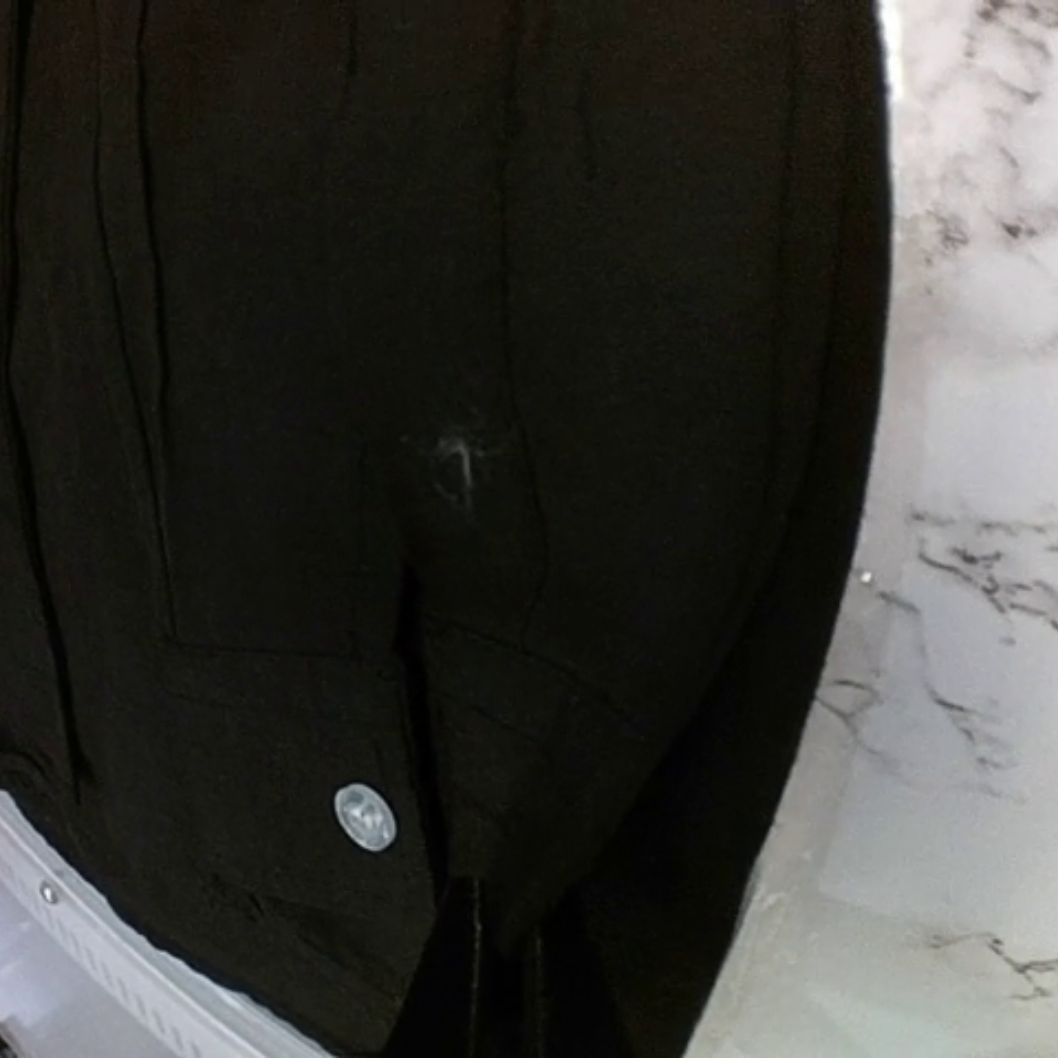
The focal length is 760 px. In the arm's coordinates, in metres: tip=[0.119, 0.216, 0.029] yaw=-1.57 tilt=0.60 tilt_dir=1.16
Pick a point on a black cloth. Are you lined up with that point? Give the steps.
Black cloth: pixel (395, 364)
Going straight down, the gripper lands at: (522, 860)
Offset right in the image ≈ -0.020 m
Offset up in the image ≈ 0.070 m
Image right, in the arm's axes = (cos(yaw), sin(yaw)) = (cos(-1.57), sin(-1.57)) = (0.001, -1.000)
Image up, in the arm's axes = (-sin(yaw), cos(yaw)) = (1.000, 0.001)
Move = offset right * image right + offset up * image up = -0.020 * (0.001, -1.000) + 0.070 * (1.000, 0.001) = (0.070, 0.020) m
New position = tip + move = (0.119, 0.216) + (0.070, 0.020) = (0.189, 0.236) m
Distance to move = sqrt(0.070^2 + 0.020^2) = 0.073 m
Lined up (within 0.02 m)? 0.073 >= 0.02, so no
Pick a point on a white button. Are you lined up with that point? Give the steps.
White button: pixel (366, 816)
Going straight down, the gripper lands at: (522, 860)
Offset right in the image ≈ -0.028 m
Offset up in the image ≈ -0.002 m
Image right, in the arm's axes = (cos(yaw), sin(yaw)) = (cos(-1.57), sin(-1.57)) = (0.001, -1.000)
Image up, in the arm's axes = (-sin(yaw), cos(yaw)) = (1.000, 0.001)
Move = offset right * image right + offset up * image up = -0.028 * (0.001, -1.000) + (-0.002) * (1.000, 0.001) = (-0.002, 0.028) m
New position = tip + move = (0.119, 0.216) + (-0.002, 0.028) = (0.117, 0.244) m
Distance to move = sqrt((-0.002)^2 + 0.028^2) = 0.028 m
Lined up (within 0.02 m)? 0.028 >= 0.02, so no
